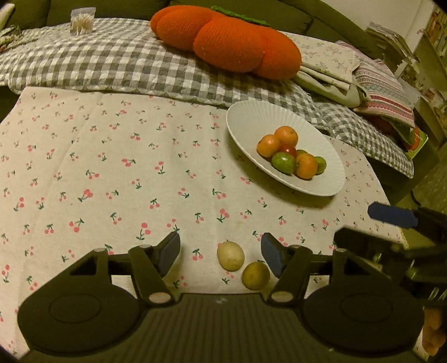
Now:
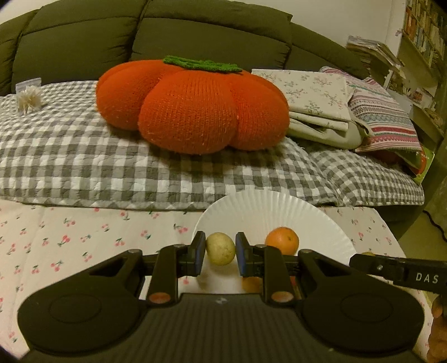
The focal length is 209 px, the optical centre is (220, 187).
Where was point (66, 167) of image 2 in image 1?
[129, 65]
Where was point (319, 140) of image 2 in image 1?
[323, 92]
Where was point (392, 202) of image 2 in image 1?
[380, 159]
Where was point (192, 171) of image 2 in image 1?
[226, 83]
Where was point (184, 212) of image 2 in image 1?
[217, 108]
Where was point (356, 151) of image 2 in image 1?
[354, 110]
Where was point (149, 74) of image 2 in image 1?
[204, 14]
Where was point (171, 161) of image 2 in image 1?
[211, 74]
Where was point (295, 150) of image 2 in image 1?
[302, 93]
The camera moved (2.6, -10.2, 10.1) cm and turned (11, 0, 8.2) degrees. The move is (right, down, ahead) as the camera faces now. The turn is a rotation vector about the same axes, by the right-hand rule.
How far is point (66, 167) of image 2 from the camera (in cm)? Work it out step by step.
In image 1: (129, 65)
Lens distortion: too large to triangulate
Depth by eye ~ 22.5 cm
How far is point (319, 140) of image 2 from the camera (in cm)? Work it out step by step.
In image 1: (323, 92)
Lens distortion: too large to triangulate
Depth by eye ~ 47.6 cm
